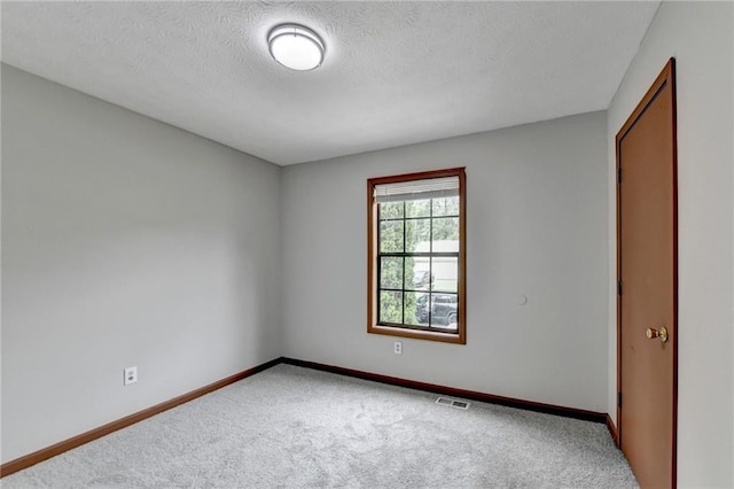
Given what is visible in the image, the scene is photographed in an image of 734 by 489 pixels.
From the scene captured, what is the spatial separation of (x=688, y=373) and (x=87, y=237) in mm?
3446

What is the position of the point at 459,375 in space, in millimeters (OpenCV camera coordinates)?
(851, 1211, 3244)

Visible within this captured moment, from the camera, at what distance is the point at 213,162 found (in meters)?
3.48

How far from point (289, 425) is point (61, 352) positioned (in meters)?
1.62

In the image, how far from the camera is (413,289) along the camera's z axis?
363cm

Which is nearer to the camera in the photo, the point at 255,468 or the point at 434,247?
the point at 255,468

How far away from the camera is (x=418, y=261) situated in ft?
11.8

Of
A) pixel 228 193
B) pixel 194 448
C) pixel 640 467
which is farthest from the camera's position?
pixel 228 193

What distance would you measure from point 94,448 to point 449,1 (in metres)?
3.38

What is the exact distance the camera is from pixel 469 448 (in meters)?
2.37

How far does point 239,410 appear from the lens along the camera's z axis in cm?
297

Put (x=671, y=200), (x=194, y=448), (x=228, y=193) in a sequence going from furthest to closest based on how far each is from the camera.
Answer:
1. (x=228, y=193)
2. (x=194, y=448)
3. (x=671, y=200)

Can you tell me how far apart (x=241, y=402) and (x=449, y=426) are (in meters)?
1.80

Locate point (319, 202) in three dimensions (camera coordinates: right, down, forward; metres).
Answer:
(-0.55, -0.49, 4.08)

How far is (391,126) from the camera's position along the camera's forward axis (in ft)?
10.0

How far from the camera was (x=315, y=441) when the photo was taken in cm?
246

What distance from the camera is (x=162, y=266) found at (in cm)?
298

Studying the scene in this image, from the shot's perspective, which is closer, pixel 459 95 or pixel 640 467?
pixel 640 467

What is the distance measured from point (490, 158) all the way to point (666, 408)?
2199mm

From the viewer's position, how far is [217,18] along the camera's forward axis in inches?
66.2

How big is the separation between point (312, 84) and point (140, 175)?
64.3 inches

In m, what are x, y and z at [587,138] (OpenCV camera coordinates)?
(1.74, -0.83, 2.77)

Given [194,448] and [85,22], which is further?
[194,448]
